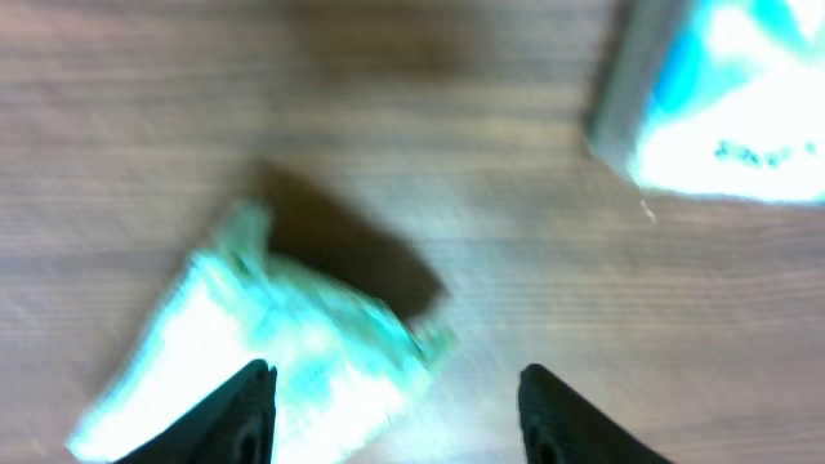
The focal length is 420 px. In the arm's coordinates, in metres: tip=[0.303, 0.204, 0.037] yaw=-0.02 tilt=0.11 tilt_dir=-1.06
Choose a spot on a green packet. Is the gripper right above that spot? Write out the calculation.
Green packet: pixel (362, 367)
Going straight down, the gripper lands at: (401, 273)
Offset right in the image ≈ -0.012 m
Offset up in the image ≈ -0.013 m
Image right, in the arm's axes = (cos(yaw), sin(yaw)) = (cos(-0.02), sin(-0.02)) = (1.000, -0.020)
Image up, in the arm's axes = (-sin(yaw), cos(yaw)) = (0.020, 1.000)
Move = offset right * image right + offset up * image up = -0.012 * (1.000, -0.020) + (-0.013) * (0.020, 1.000) = (-0.012, -0.013) m
New position = tip + move = (0.303, 0.204) + (-0.012, -0.013) = (0.291, 0.191) m
Distance to move = sqrt((-0.012)^2 + (-0.013)^2) = 0.018 m
Lined up (within 0.02 m)? 0.018 < 0.02, so yes
